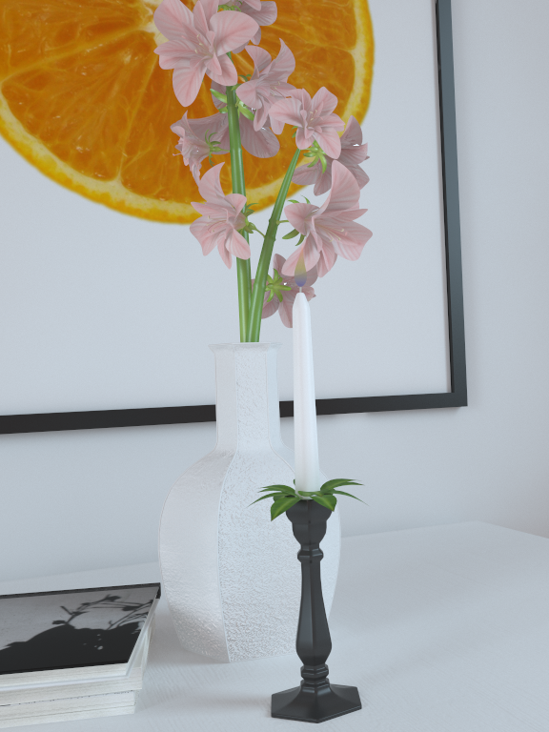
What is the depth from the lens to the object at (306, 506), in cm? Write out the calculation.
Opposite edges: (304, 297), (309, 722)
Actual size parallel to the image plane ≈ 27.7 cm
Size in the image = √((309 - 304)² + (722 - 297)²) = 425 px
Focal length ≈ 840 px
Depth = focal length × actual size / size in the image = 840 × 27.7 / 425 = 54.7 cm
